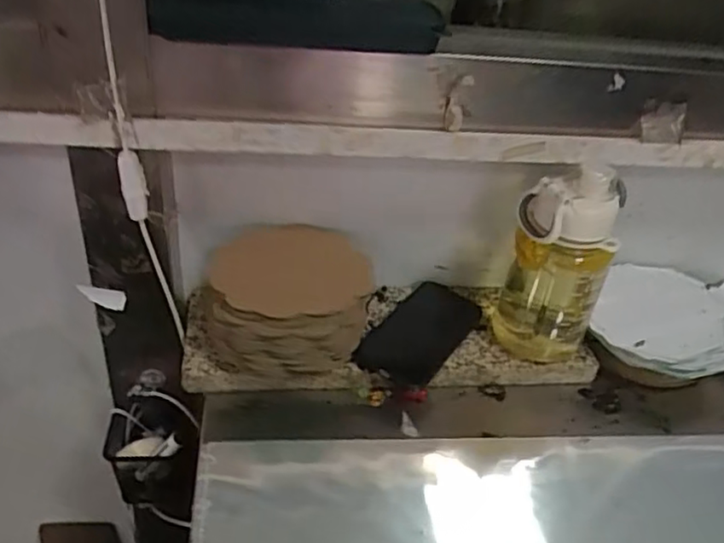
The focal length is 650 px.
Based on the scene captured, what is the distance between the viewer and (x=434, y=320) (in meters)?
0.764

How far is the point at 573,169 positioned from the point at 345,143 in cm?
21.7

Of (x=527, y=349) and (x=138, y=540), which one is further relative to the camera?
(x=138, y=540)

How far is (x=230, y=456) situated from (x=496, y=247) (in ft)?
1.172

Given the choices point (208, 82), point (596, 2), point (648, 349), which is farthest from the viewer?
point (596, 2)

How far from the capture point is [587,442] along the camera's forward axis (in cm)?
59.6

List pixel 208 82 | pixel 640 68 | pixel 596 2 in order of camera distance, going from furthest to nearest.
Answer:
pixel 596 2 → pixel 640 68 → pixel 208 82

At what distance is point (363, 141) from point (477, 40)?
125 millimetres

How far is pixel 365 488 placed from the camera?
0.566m

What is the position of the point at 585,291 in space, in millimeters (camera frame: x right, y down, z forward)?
(207, 19, 598)

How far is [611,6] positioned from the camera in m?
0.753

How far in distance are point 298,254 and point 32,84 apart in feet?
0.847

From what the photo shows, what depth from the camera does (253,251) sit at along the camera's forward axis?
62.7 centimetres

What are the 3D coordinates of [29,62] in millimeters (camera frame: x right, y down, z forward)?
(-253, -159, 492)

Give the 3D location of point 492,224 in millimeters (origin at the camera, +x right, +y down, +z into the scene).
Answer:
(140, -50, 693)

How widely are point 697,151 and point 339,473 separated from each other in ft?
1.450

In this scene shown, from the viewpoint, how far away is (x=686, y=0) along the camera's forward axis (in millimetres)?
770

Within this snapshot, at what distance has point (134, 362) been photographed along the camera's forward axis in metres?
0.669

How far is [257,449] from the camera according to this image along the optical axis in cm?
55.9

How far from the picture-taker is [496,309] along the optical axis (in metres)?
0.701

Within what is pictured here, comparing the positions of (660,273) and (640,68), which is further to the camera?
(660,273)

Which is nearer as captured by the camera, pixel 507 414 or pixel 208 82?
pixel 208 82

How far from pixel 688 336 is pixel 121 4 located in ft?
1.960
